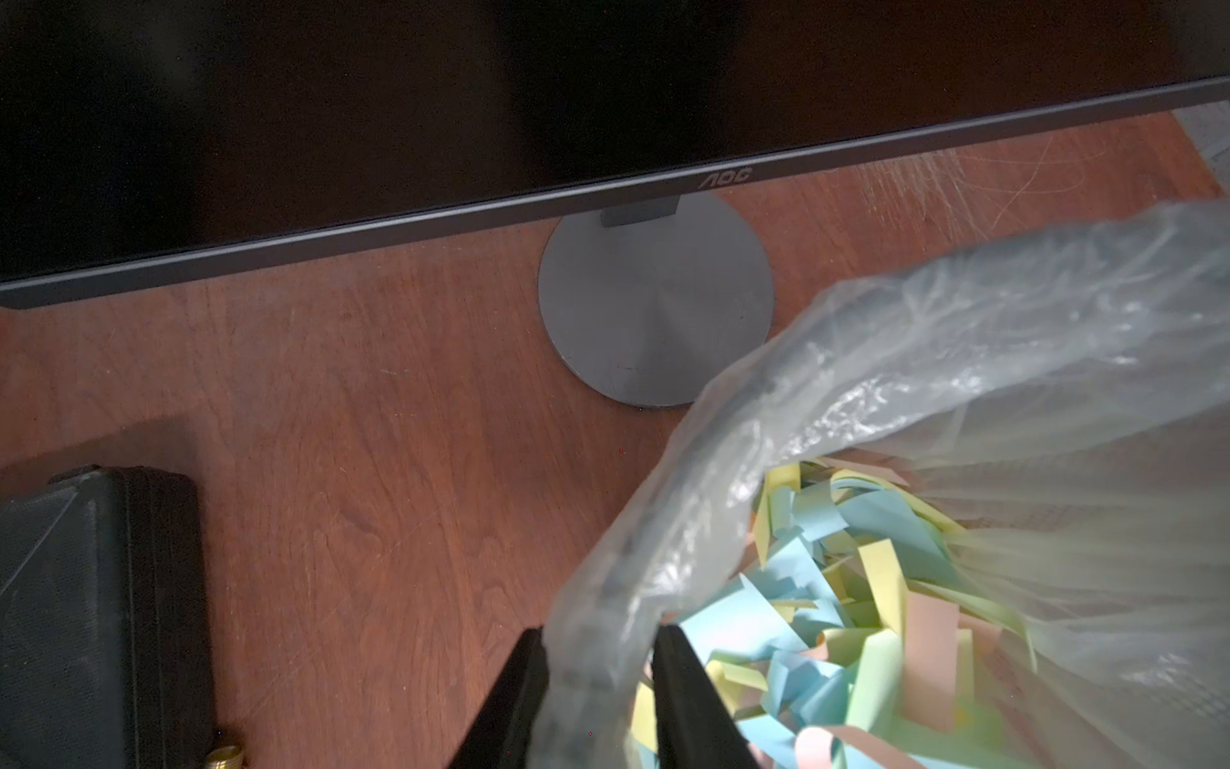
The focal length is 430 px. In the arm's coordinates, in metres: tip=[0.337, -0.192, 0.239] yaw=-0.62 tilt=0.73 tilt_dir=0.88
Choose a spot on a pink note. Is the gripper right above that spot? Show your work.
Pink note: pixel (929, 677)
Going straight down, the gripper lands at: (608, 632)
Offset right in the picture ≈ 0.140 m
Offset up in the picture ≈ -0.040 m
Picture right, in the arm's axes = (cos(yaw), sin(yaw)) = (cos(-0.62), sin(-0.62)) = (0.814, -0.581)
Picture up, in the arm's axes = (-sin(yaw), cos(yaw)) = (0.581, 0.814)
Move = offset right · picture right + offset up · picture up = 0.140 · (0.814, -0.581) + (-0.040) · (0.581, 0.814) = (0.091, -0.114) m
Goal = tip + move = (0.337, -0.192) + (0.091, -0.114) = (0.428, -0.306) m
Length of the move = √(0.091² + (-0.114)²) = 0.146 m
Lined up (within 0.02 m)? 0.146 ≥ 0.02, so no
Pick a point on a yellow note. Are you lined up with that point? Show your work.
Yellow note: pixel (881, 567)
Going straight down, the gripper lands at: (608, 632)
Offset right in the picture ≈ 0.123 m
Offset up in the picture ≈ 0.001 m
Picture right, in the arm's axes = (cos(yaw), sin(yaw)) = (cos(-0.62), sin(-0.62)) = (0.814, -0.581)
Picture up, in the arm's axes = (-sin(yaw), cos(yaw)) = (0.581, 0.814)
Move = offset right · picture right + offset up · picture up = 0.123 · (0.814, -0.581) + 0.001 · (0.581, 0.814) = (0.101, -0.071) m
Goal = tip + move = (0.337, -0.192) + (0.101, -0.071) = (0.438, -0.263) m
Length of the move = √(0.101² + (-0.071)²) = 0.123 m
Lined up (within 0.02 m)? 0.123 ≥ 0.02, so no
